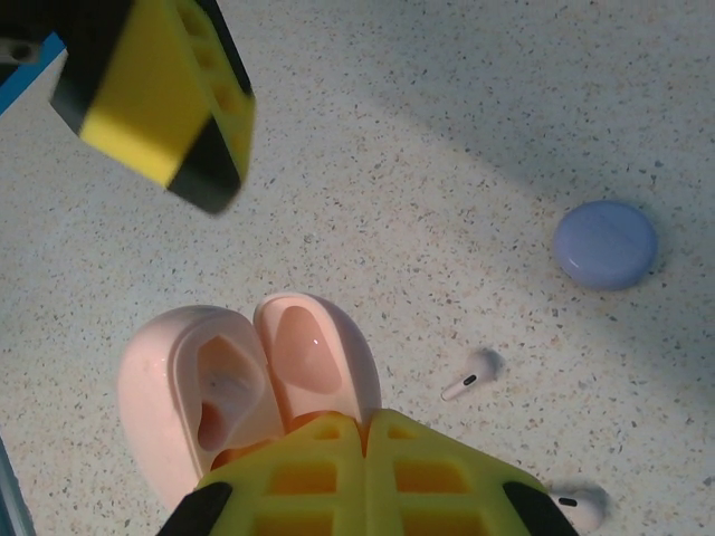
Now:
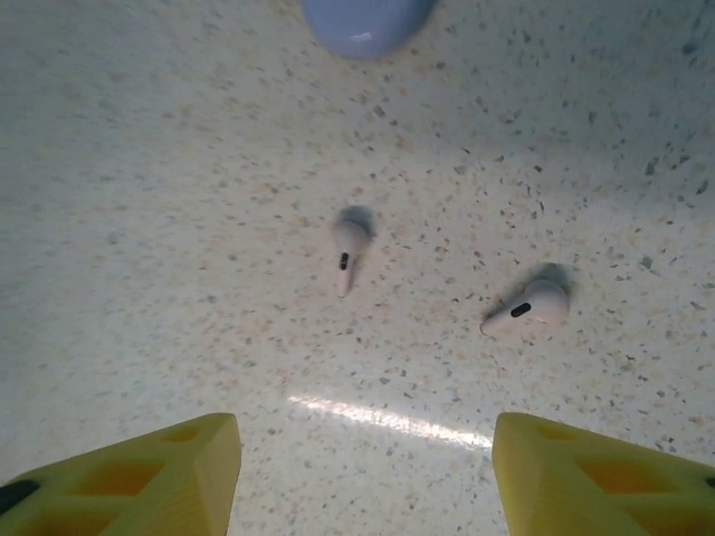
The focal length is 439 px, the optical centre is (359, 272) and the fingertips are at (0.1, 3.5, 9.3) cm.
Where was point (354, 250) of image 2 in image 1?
[480, 378]
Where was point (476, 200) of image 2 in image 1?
[579, 411]
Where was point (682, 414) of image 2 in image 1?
out of view
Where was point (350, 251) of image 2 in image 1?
[478, 377]
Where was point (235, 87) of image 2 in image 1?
[472, 225]
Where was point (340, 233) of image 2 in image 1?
[478, 362]
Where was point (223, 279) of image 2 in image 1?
[365, 324]
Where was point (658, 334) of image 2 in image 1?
out of view
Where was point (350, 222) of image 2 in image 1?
[489, 360]
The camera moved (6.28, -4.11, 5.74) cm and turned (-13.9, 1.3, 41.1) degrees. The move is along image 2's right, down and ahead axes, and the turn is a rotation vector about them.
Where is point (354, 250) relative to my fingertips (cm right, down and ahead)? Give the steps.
In image 1: (480, 378)
Lens distortion: small
With the camera's turn undone = (480, 378) rotated by (13.9, -1.3, -41.1) degrees = (472, 178)
Shift in x = 472 − 354 = 118 px
Pixels from centre = 472 − 359 = 113 px
Depth = (focal length × move right − pixels from centre × move ahead) ÷ shift = (439 × 6.28 − 113 × 5.74) ÷ 118 = (2756.92 − 648.62) ÷ 118 = 2108.3 ÷ 118 = 17.9 cm
Right of the camera = (x − centre x) × depth ÷ focal length = (354 − 359) × 17.9 ÷ 439 = -0.2 cm
Down from the camera = (y − centre y) × depth ÷ focal length = (250 − 272) × 17.9 ÷ 439 = -0.9 cm
From the fingertips = (right, down, depth) − fingertips = (-0.2, -0.9, 17.9) − (0.1, 3.5, 9.3) = (-0.3, -4.4, 8.6) cm
If I closed now, would that point be between the fingertips? no
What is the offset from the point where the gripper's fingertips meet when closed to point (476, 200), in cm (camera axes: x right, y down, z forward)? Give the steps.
In image 1: (579, 411)
Lens distortion: small
With the camera's turn undone = (579, 411) rotated by (13.9, -1.3, -41.1) degrees = (567, 138)
Shift in x = 567 − 476 = 91 px
Pixels from centre = 567 − 359 = 208 px
Depth = (focal length × move right − pixels from centre × move ahead) ÷ shift = (439 × 6.28 − 208 × 5.74) ÷ 91 = (2756.92 − 1193.92) ÷ 91 = 1563 ÷ 91 = 17.2 cm
Right of the camera = (x − centre x) × depth ÷ focal length = (476 − 359) × 17.2 ÷ 439 = 4.6 cm
Down from the camera = (y − centre y) × depth ÷ focal length = (200 − 272) × 17.2 ÷ 439 = -2.8 cm
From the fingertips = (right, down, depth) − fingertips = (4.6, -2.8, 17.2) − (0.1, 3.5, 9.3) = (4.5, -6.3, 7.9) cm
If I closed now, would that point be between the fingertips? no
